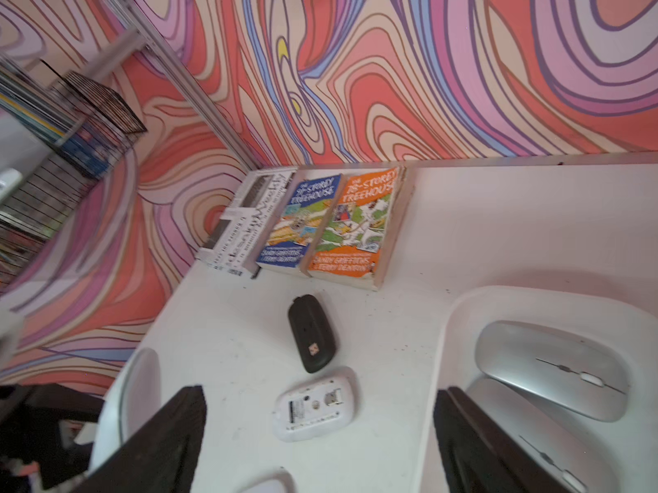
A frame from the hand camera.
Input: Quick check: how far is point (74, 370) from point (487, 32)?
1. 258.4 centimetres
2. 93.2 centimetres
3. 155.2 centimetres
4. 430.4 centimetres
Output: 2
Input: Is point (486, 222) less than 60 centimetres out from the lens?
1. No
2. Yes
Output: 2
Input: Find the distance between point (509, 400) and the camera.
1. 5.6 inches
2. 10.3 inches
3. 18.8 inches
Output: 2
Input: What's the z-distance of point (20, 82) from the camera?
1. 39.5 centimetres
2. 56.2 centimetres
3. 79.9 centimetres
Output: 1
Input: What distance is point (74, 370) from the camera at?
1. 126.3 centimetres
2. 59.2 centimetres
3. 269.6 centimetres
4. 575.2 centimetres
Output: 2
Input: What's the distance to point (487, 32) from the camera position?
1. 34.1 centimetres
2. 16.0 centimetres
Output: 1
